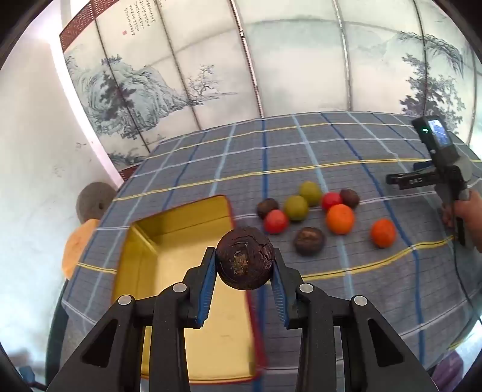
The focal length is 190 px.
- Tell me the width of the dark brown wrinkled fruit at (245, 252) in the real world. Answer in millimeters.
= 35
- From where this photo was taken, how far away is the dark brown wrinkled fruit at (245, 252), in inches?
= 4.1
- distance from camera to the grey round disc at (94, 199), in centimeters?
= 122.6
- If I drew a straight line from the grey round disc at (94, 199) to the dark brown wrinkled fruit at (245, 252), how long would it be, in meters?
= 1.696
